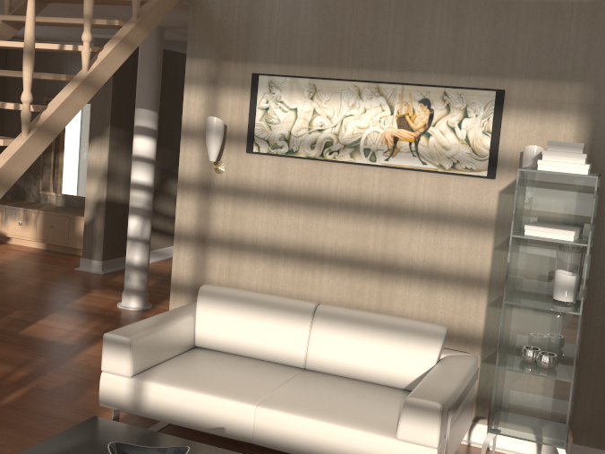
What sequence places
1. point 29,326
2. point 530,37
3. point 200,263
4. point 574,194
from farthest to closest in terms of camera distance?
point 29,326 → point 200,263 → point 530,37 → point 574,194

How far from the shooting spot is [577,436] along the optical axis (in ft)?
14.1

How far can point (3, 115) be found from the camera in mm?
9837

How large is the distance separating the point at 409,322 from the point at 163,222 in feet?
17.9

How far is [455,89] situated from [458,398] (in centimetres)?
169

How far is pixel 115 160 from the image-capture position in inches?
321

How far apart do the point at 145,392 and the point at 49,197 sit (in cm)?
624

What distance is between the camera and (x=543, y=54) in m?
4.19

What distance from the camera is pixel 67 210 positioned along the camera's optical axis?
9.23 metres

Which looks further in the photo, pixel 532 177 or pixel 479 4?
pixel 479 4

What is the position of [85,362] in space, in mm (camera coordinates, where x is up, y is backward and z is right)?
(-905, -5399, -1455)

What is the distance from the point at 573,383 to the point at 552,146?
1109 mm

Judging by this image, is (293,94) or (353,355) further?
(293,94)

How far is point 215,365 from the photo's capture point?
4264 millimetres

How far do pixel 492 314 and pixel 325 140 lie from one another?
1.39m

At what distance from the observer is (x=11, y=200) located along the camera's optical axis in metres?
9.75

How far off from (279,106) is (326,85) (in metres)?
0.32

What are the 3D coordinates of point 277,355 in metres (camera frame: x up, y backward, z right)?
(-0.70, -4.40, -0.13)

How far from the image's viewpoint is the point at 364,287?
470 centimetres

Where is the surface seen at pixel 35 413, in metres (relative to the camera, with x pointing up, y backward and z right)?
(-1.03, -4.47, -1.48)

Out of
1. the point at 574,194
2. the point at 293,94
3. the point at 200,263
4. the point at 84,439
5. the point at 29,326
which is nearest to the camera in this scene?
the point at 84,439

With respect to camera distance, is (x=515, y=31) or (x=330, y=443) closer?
(x=330, y=443)

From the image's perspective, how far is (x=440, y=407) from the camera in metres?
3.44
